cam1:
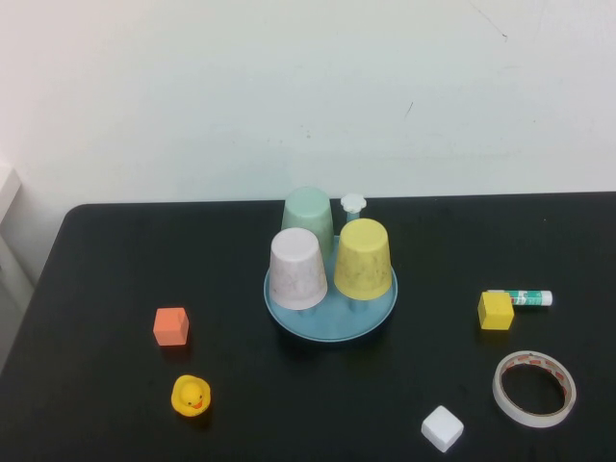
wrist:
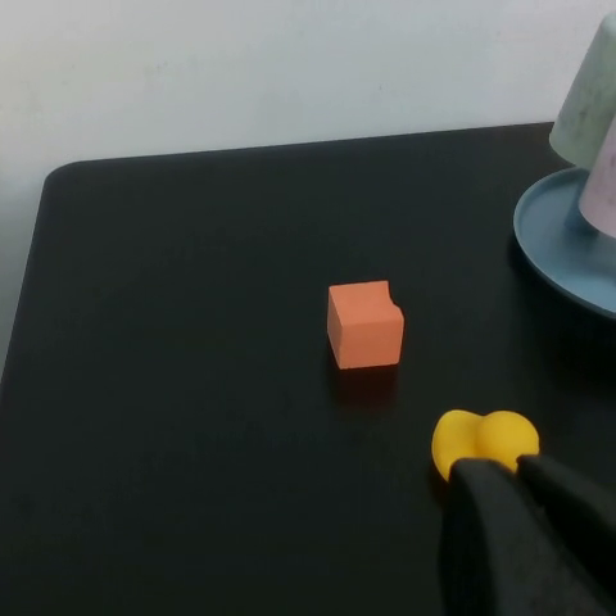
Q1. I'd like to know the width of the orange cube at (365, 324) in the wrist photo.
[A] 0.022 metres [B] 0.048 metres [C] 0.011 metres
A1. B

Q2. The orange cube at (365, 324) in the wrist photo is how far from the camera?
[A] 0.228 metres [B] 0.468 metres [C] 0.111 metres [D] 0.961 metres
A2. B

